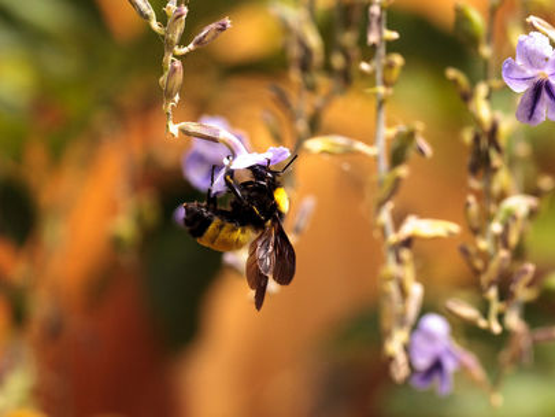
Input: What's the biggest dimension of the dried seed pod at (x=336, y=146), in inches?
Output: 0.4 in
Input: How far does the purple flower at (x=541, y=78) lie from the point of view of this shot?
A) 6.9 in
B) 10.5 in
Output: A) 6.9 in
